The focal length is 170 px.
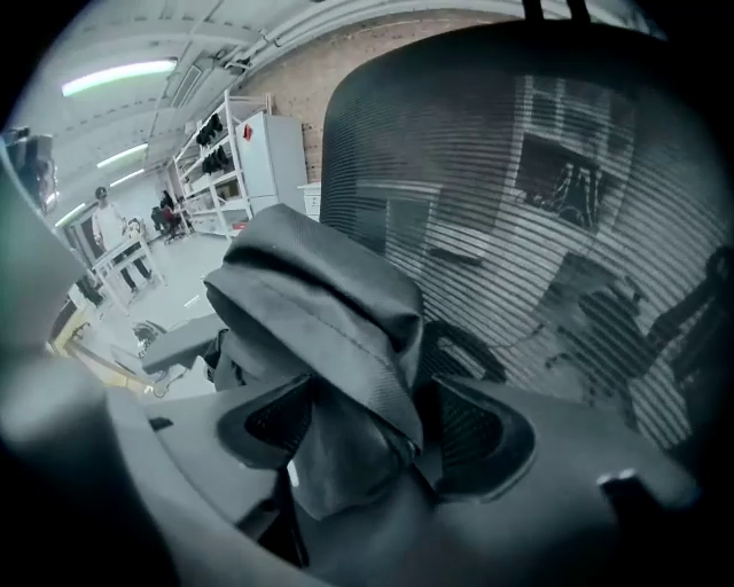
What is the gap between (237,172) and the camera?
1441 millimetres

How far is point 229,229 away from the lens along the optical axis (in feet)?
7.663

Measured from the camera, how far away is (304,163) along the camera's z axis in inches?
66.22

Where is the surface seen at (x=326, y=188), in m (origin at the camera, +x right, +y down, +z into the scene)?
(-0.060, -0.149, 0.228)

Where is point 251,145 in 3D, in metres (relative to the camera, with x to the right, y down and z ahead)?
(-1.141, -1.443, 1.213)

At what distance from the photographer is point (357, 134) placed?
0.166 m

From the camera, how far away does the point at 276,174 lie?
1.430m

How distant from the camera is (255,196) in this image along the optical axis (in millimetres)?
1619

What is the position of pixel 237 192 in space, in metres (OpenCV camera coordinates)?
(-1.999, -1.530, 2.096)

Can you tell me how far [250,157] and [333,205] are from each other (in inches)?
79.47

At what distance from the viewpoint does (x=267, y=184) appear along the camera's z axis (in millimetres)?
1455

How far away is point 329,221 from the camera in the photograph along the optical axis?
9.44 inches

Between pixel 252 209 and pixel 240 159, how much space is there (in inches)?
23.45

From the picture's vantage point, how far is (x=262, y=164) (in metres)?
1.329

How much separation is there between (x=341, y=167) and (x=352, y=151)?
27 mm
